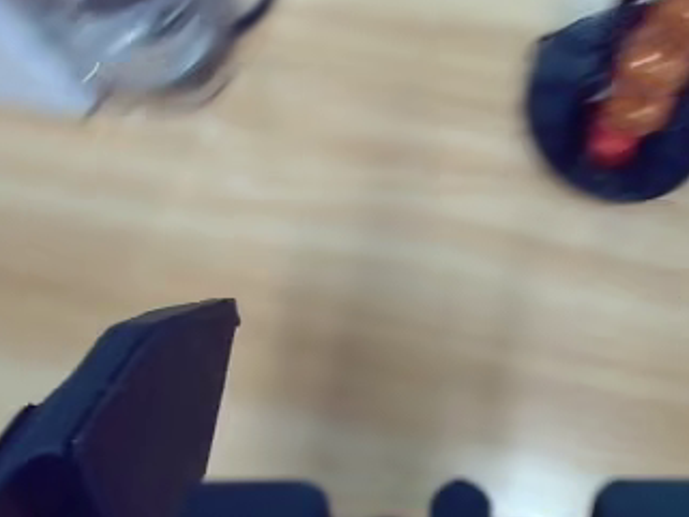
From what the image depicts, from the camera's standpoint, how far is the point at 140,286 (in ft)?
1.177

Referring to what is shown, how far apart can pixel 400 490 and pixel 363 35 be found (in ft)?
0.832

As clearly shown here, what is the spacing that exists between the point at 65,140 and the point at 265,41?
0.122 m

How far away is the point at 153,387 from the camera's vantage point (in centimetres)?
9.4

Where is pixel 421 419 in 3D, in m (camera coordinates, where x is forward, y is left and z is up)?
(0.316, -0.038, -0.081)

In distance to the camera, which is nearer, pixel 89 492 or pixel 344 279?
pixel 89 492

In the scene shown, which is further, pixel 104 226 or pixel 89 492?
pixel 104 226

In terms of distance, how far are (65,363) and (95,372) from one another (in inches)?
11.32

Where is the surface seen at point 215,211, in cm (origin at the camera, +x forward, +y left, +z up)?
(36.5, 6.7, 2.4)

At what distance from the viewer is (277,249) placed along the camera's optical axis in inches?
13.93

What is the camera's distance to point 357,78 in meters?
0.377

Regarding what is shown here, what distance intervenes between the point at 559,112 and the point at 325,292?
16.0 centimetres

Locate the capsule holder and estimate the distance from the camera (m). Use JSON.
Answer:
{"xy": [647, 86], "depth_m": 0.255}

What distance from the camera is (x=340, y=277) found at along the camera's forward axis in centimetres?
34.5

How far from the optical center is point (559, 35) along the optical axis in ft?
1.167

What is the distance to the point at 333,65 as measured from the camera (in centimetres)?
38.1

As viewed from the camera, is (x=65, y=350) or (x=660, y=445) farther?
(x=65, y=350)

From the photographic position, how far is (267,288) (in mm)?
349
